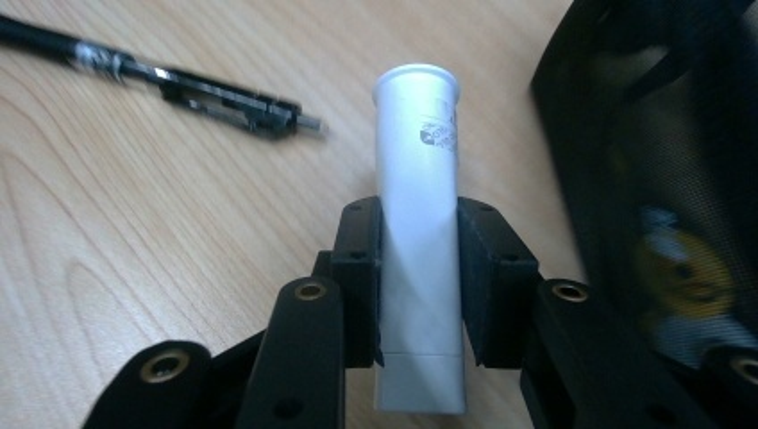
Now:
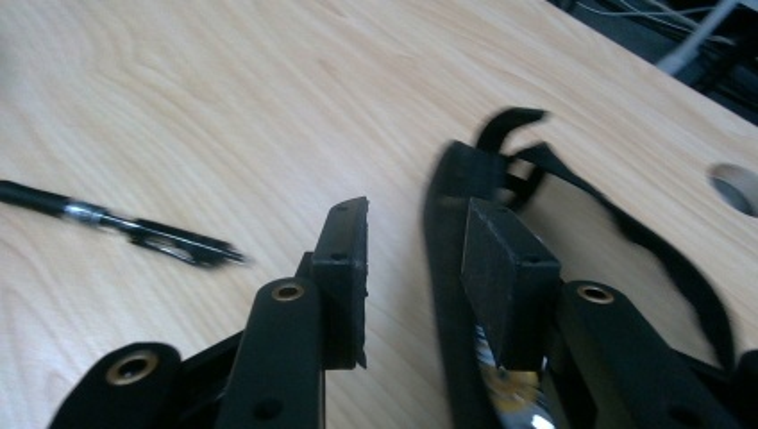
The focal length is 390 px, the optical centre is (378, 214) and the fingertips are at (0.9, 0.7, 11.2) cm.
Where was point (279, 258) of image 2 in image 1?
[362, 130]
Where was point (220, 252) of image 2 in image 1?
[285, 117]
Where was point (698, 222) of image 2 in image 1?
out of view
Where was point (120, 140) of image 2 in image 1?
out of view
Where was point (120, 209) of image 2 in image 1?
[145, 55]
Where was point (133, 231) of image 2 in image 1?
[164, 85]
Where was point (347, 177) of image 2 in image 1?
[443, 37]
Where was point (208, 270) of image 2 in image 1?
[270, 141]
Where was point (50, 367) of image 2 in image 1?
[70, 254]
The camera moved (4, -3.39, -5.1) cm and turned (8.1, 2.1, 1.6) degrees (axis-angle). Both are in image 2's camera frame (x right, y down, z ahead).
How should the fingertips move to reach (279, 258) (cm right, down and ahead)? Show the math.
Same point in image 1: (362, 130)
Lens distortion: small
Without the rotation = (362, 130) rotated by (-8.1, -2.1, -1.6) degrees = (347, 187)
Disparity in y = 187 - 258 = -71 px
Pixels from centre = 187 - 214 = -27 px
Depth = (focal length * move down - pixels from centre * move ahead) / disparity = (390 * (-3.39) - (-27) * (-5.1)) / (-71) = (-1322.1 - 137.7) / (-71) = -1459.8 / (-71) = 20.6 cm
Right of the camera = (x - centre x) * depth / focal length = (279 - 378) * 20.6 / 390 = -5.2 cm
Down from the camera = (y - centre y) * depth / focal length = (258 - 214) * 20.6 / 390 = 2.3 cm
From the fingertips = (right, down, depth) - fingertips = (-5.2, 2.3, 20.6) - (0.9, 0.7, 11.2) = (-6.1, 1.6, 9.4) cm
Between the fingers? no
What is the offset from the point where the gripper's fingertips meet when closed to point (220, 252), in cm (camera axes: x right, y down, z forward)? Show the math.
Same point in image 1: (285, 117)
Lens distortion: small
Without the rotation = (285, 117) rotated by (-8.1, -2.1, -1.6) degrees = (270, 176)
Disparity in y = 176 - 252 = -76 px
Pixels from centre = 176 - 214 = -38 px
Depth = (focal length * move down - pixels from centre * move ahead) / disparity = (390 * (-3.39) - (-38) * (-5.1)) / (-76) = (-1322.1 - 193.8) / (-76) = -1515.9 / (-76) = 19.9 cm
Right of the camera = (x - centre x) * depth / focal length = (220 - 378) * 19.9 / 390 = -8.1 cm
Down from the camera = (y - centre y) * depth / focal length = (252 - 214) * 19.9 / 390 = 1.9 cm
From the fingertips = (right, down, depth) - fingertips = (-8.1, 1.9, 19.9) - (0.9, 0.7, 11.2) = (-9.0, 1.2, 8.7) cm
Between the fingers? no
